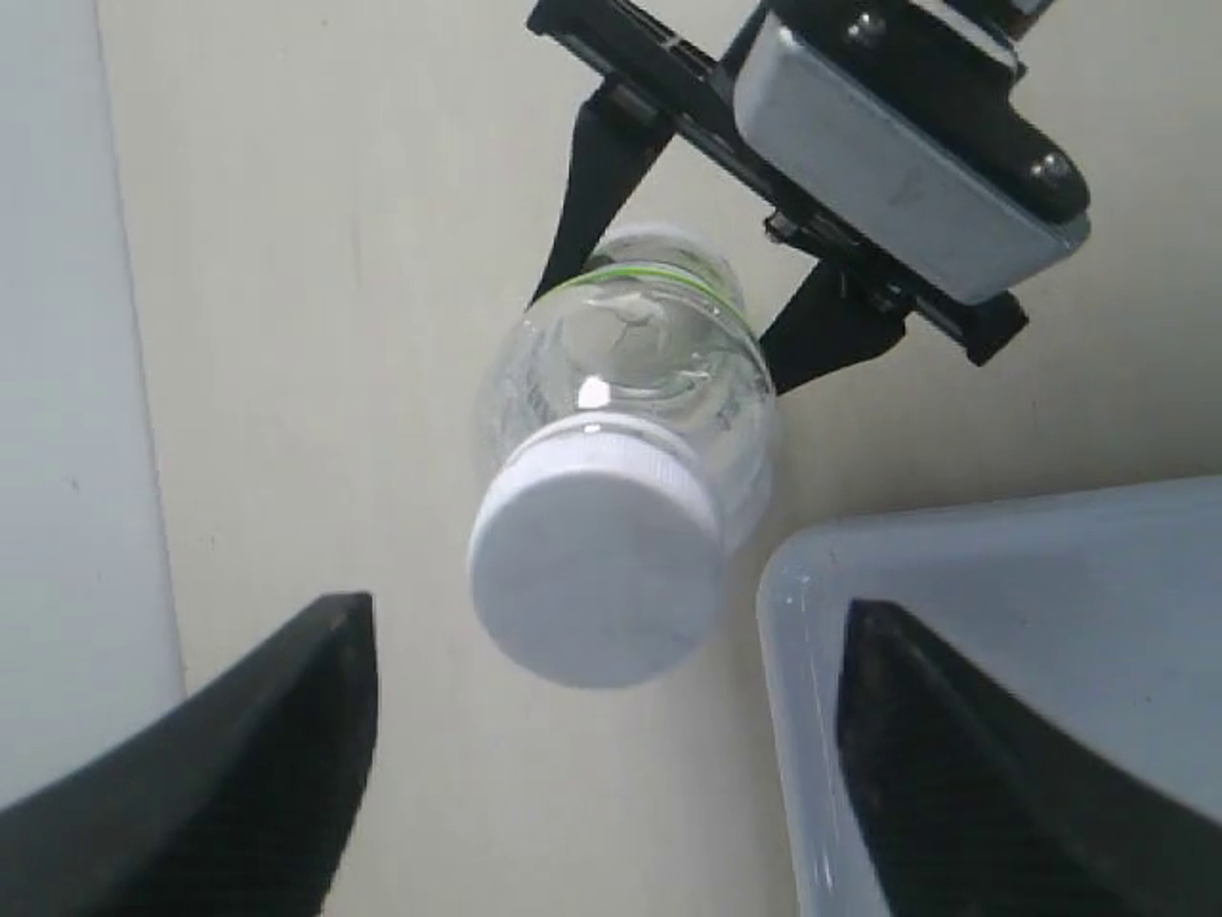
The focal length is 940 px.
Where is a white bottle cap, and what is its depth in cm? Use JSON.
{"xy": [596, 562], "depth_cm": 13.9}
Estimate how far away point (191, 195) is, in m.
0.480
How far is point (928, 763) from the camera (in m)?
0.092
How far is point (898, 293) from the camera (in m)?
0.267
